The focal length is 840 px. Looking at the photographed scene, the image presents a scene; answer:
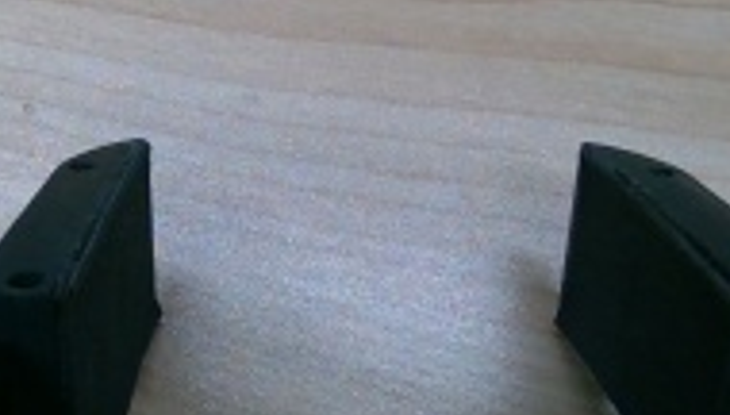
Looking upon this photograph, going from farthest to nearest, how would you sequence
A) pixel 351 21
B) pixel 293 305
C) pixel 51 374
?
pixel 351 21 → pixel 293 305 → pixel 51 374

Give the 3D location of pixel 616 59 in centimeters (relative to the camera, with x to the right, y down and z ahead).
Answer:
(3.9, -2.3, 13.4)

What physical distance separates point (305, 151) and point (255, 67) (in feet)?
0.06

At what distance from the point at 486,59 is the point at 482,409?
0.05 meters

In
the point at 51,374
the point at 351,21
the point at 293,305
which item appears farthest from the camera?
the point at 351,21

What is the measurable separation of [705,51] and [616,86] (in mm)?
17

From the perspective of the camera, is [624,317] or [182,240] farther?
[182,240]

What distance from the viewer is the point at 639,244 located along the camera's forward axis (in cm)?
8.2

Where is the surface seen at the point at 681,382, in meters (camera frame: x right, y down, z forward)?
(0.027, 0.015, 0.076)

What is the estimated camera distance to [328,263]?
0.11m

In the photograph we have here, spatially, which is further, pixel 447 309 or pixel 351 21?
pixel 351 21

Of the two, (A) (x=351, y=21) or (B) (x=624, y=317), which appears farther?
(A) (x=351, y=21)

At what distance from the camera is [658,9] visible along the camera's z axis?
0.456ft

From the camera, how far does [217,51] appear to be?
128 millimetres

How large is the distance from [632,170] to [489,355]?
0.109 ft

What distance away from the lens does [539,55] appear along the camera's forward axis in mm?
133

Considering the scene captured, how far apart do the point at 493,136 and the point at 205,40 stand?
0.153ft

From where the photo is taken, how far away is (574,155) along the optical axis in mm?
125

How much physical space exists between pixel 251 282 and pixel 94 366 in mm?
40

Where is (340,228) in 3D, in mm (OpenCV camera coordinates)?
(-4, 3, 116)

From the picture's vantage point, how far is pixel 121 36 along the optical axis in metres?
0.13

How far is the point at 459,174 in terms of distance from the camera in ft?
0.40

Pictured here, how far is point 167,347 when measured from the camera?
10.6 centimetres
